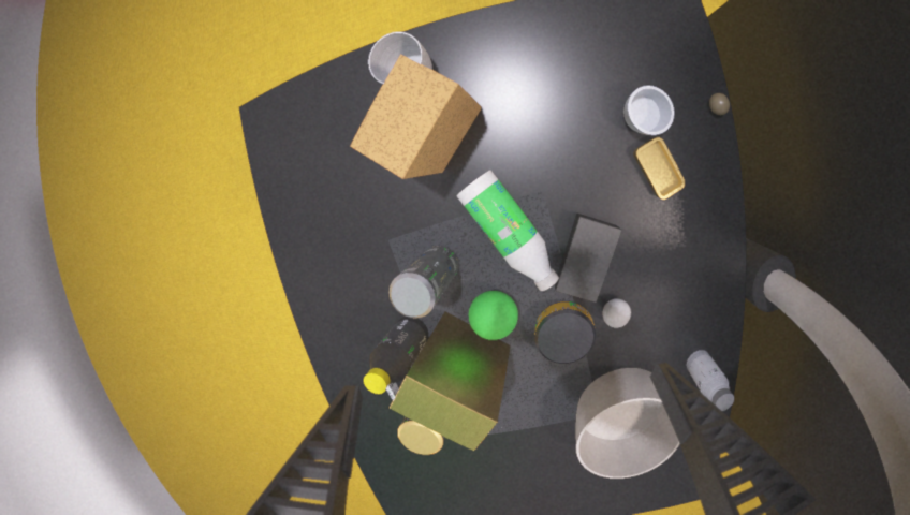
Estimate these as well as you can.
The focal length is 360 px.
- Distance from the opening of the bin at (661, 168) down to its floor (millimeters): 14
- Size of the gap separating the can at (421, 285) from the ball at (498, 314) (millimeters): 40
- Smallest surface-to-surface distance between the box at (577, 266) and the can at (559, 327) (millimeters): 18
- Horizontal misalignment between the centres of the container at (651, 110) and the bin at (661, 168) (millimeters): 74
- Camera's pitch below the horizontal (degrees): 70
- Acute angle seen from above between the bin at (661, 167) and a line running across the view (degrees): 55
